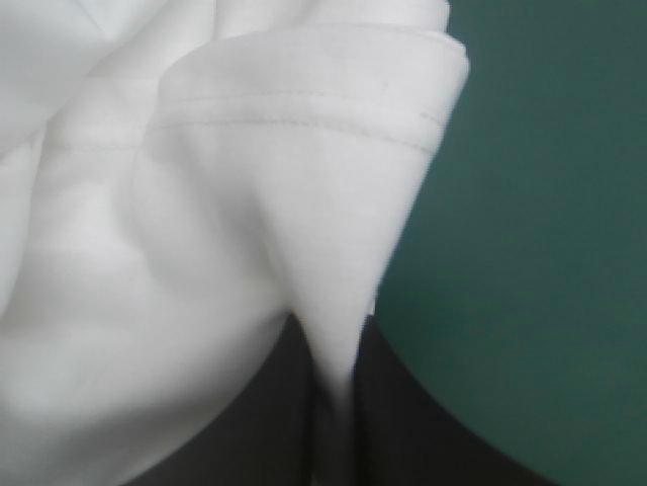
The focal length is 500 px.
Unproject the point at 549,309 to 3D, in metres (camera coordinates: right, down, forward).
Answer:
(0.088, 0.035, 0.195)

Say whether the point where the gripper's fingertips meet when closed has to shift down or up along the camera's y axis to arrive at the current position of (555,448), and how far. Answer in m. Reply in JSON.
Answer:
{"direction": "down", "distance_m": 0.057}

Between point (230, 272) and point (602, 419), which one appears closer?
point (230, 272)

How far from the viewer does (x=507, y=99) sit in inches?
7.75

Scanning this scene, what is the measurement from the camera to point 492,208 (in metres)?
0.196

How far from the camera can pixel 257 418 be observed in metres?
0.076

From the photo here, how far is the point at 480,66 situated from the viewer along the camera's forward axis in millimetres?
198

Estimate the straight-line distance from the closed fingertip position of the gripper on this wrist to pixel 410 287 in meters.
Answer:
0.082

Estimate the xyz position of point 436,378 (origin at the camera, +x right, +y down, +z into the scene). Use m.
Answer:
(0.045, 0.063, 0.199)

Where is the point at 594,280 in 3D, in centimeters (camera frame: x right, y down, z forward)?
(10.5, 2.4, 19.5)

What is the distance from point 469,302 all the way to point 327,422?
108mm

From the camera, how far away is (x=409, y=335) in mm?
197

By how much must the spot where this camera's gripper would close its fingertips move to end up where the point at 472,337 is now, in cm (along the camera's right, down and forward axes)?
(5.8, 1.4, 7.5)

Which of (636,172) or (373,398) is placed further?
(636,172)

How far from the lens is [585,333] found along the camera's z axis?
0.195 metres

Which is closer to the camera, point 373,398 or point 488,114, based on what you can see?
point 373,398

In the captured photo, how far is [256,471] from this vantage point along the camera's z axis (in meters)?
0.062

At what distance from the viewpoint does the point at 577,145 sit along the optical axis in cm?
19.5

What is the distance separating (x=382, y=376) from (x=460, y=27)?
0.159m

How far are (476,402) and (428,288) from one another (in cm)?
4.9

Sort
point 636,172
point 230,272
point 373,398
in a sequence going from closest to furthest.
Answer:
point 373,398
point 230,272
point 636,172

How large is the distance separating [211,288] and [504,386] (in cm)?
12.9

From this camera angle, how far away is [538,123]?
19.6 cm

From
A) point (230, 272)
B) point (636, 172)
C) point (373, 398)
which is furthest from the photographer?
point (636, 172)

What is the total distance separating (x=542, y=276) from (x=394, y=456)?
15.1 centimetres

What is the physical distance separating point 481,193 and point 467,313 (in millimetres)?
47

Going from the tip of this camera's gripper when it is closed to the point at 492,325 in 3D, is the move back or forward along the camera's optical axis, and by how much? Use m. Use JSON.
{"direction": "forward", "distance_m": 0.074}
